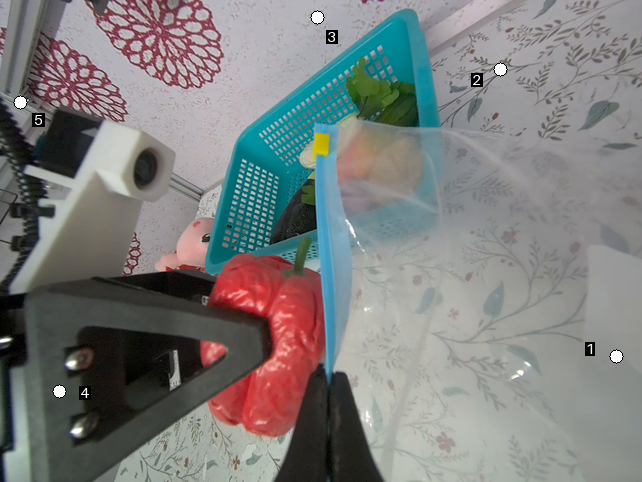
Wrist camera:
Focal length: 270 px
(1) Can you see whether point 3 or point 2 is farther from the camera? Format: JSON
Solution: {"answer": "point 3"}
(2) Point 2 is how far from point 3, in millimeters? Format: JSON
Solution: {"answer_mm": 286}
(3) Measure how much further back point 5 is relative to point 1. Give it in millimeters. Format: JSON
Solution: {"answer_mm": 406}
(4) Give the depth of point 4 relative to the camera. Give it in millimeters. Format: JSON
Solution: {"answer_mm": 93}
